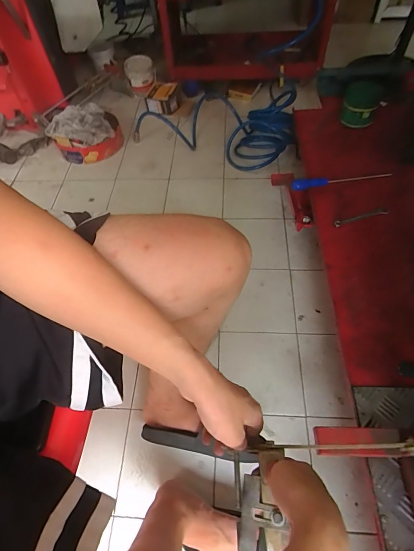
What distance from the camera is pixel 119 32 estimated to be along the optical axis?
152.8cm

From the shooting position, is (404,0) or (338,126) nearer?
(338,126)

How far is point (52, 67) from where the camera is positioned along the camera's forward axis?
1.226 m

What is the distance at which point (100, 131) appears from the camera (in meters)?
1.171

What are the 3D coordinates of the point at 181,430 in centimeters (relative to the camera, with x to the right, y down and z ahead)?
(-5.1, 30.7, 64.1)

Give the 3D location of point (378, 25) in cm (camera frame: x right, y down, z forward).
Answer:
(79.9, -116.5, 150.7)

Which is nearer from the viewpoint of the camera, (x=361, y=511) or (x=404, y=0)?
(x=361, y=511)

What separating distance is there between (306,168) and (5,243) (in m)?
0.957

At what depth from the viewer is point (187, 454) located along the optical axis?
26.95 inches

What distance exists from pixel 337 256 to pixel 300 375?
28.9cm

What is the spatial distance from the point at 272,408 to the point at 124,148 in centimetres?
108.9

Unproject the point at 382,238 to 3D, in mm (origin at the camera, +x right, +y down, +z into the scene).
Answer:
(406, -87, 748)

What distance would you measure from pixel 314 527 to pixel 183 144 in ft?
3.967

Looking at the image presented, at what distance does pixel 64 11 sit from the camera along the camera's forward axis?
3.748ft

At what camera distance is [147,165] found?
1208 mm

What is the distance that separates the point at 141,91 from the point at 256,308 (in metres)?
1.116

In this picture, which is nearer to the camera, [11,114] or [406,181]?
[406,181]

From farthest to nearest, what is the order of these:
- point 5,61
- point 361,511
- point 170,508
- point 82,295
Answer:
point 5,61
point 361,511
point 170,508
point 82,295

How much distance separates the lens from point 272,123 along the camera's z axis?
3.673 feet

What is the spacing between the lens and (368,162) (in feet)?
2.961

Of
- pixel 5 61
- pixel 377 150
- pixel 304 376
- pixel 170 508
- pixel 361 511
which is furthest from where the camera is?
pixel 5 61

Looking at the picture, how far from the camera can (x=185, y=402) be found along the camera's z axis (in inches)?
24.75

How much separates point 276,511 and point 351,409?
1.402ft
